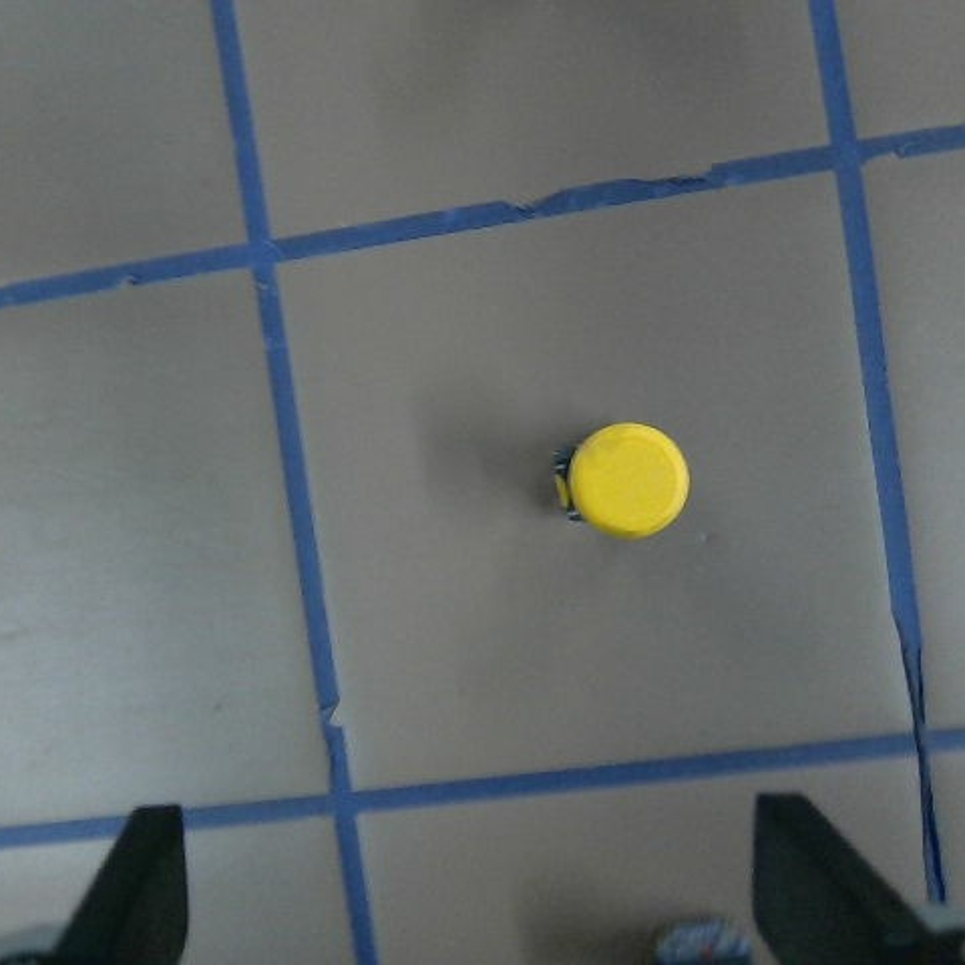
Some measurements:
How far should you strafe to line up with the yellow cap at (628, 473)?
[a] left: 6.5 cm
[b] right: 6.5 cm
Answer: b
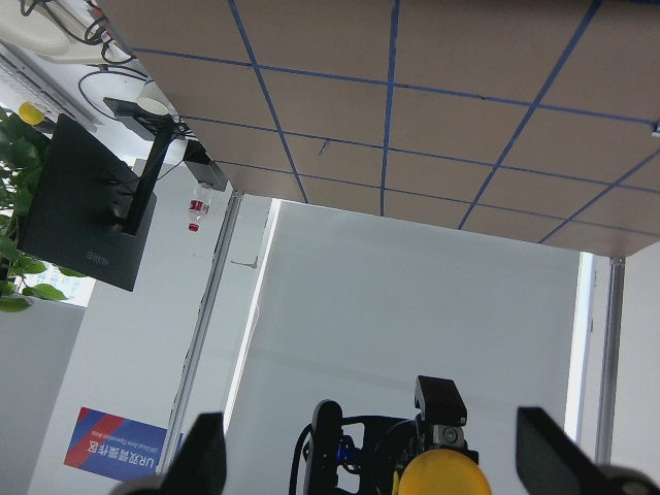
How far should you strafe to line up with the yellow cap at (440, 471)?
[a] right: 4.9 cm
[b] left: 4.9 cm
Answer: a
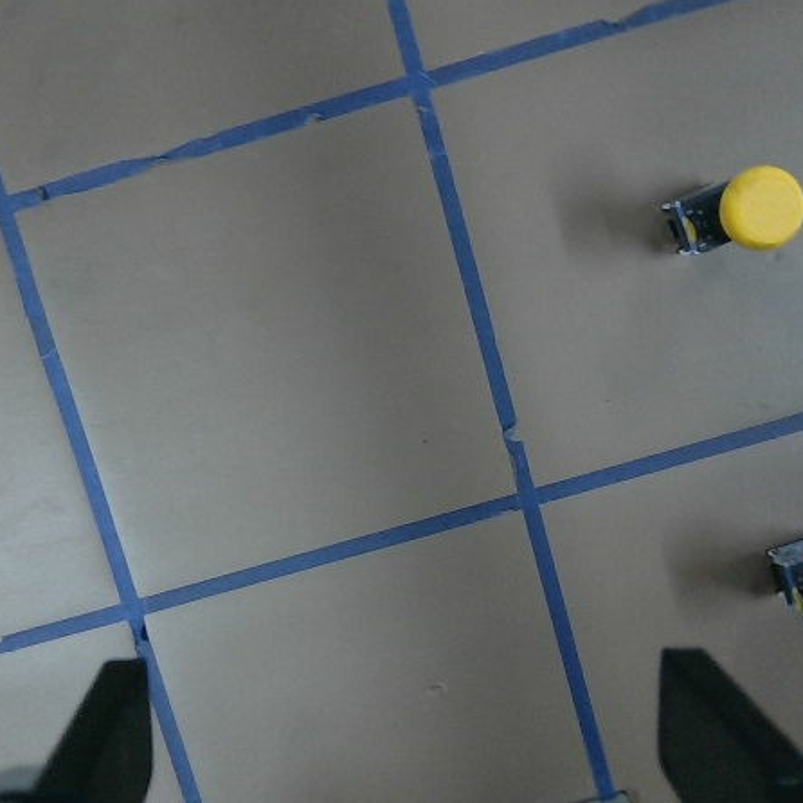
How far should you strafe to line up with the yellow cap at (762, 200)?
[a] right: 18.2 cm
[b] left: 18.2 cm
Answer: a
